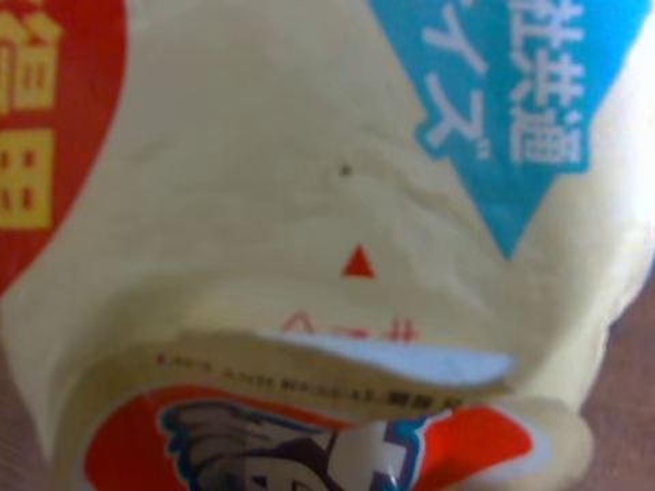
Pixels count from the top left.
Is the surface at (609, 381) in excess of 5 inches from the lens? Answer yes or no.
yes
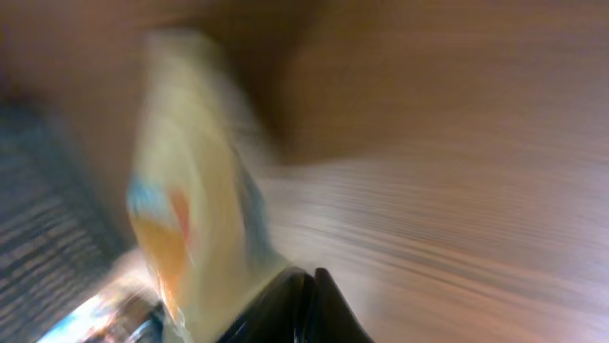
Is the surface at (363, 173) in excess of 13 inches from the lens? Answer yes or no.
no
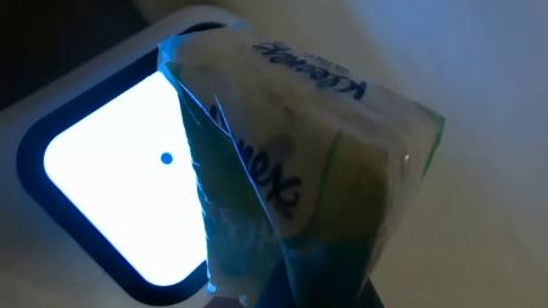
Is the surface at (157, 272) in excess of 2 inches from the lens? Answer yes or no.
yes
